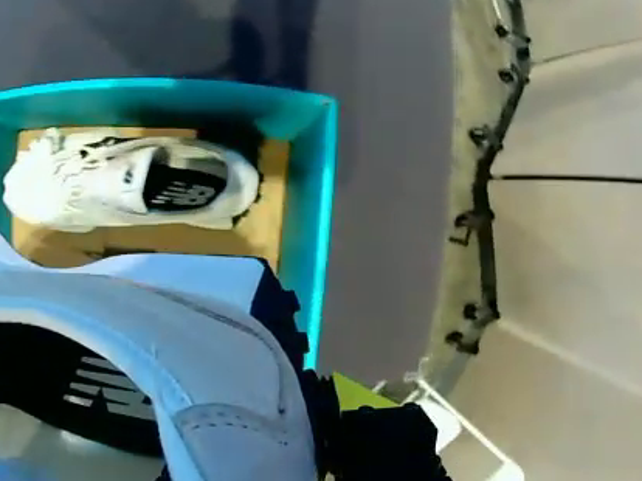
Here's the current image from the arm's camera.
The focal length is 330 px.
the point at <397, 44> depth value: 40 centimeters
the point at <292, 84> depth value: 37 centimeters
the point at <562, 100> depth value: 105 centimeters
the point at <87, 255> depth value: 31 centimeters
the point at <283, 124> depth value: 30 centimeters
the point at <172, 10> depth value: 31 centimeters
